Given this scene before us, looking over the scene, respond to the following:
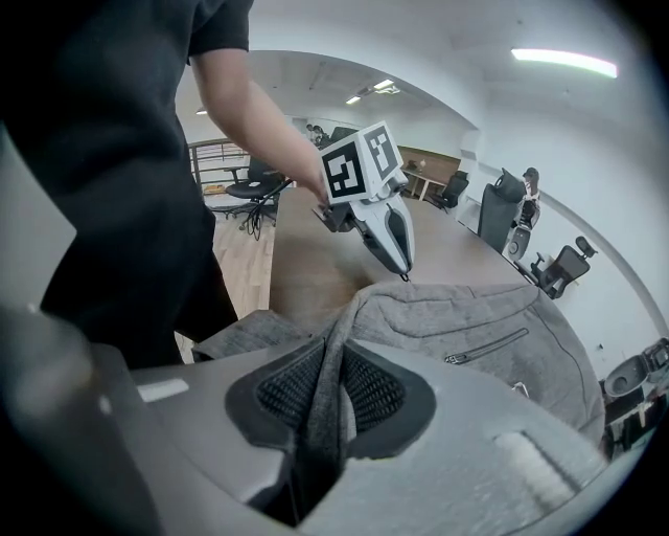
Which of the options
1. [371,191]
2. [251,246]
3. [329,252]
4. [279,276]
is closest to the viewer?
[371,191]

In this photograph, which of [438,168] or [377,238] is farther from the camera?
[438,168]

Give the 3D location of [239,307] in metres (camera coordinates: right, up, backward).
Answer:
(-0.666, -0.322, -0.988)

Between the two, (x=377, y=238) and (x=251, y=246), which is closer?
(x=377, y=238)

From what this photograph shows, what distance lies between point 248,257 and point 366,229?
1464 millimetres

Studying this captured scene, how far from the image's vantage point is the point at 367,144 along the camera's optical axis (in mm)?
134

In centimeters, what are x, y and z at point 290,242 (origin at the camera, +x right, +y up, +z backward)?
(-9.2, 3.9, -31.8)

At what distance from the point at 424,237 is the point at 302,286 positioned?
15.18 inches

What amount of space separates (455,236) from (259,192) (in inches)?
71.24

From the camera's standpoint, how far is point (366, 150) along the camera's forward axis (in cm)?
13.5

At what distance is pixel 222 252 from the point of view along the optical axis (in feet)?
4.52

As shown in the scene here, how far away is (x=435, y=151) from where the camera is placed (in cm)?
323.0

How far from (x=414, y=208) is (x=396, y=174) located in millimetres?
546

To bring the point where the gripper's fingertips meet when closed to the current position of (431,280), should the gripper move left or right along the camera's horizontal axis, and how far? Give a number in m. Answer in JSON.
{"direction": "right", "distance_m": 0.196}

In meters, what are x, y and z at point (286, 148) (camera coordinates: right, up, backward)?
(-0.070, 0.165, -0.196)

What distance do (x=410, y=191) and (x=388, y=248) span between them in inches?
202.23

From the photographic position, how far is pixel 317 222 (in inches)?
15.65

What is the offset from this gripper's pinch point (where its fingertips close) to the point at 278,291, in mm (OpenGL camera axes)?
(-75, 9, -113)

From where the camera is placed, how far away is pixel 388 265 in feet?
0.74

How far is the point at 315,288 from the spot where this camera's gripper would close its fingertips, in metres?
0.13

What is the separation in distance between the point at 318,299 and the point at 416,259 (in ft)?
0.79

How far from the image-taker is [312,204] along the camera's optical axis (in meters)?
0.49

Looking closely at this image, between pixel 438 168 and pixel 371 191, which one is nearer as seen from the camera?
pixel 371 191

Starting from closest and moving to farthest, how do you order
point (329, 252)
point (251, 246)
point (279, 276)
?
point (279, 276) → point (329, 252) → point (251, 246)

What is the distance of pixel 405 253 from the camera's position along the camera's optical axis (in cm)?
22.7

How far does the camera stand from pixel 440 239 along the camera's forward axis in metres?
0.44
